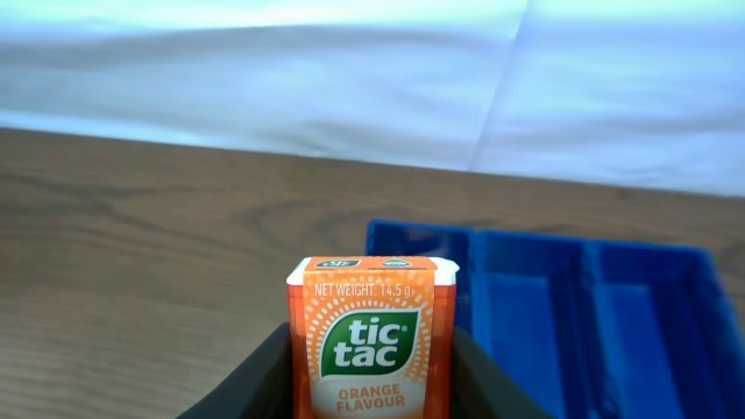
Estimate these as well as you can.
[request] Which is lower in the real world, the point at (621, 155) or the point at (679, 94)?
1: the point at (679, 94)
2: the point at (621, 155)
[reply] 2: the point at (621, 155)
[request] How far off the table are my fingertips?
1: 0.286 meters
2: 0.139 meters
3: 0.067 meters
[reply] 1: 0.286 meters
